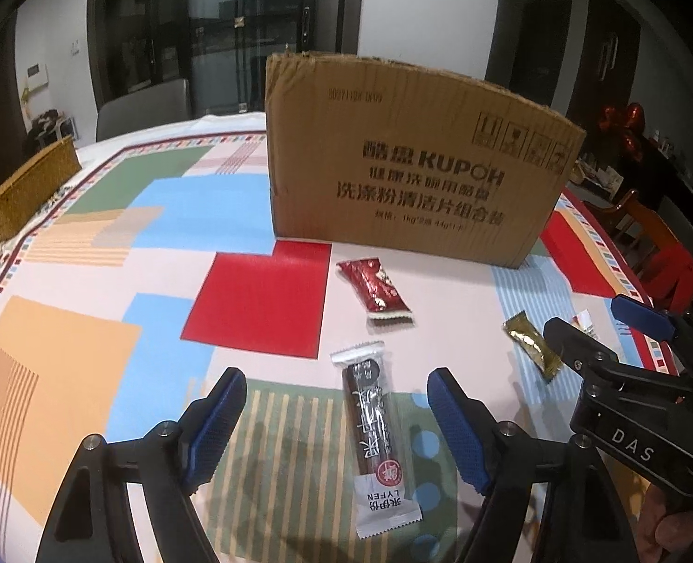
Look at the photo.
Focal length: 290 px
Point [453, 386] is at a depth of 97 millimetres.
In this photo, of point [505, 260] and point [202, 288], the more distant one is point [505, 260].
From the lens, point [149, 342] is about 162 millimetres away.
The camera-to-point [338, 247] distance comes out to 237 millimetres.
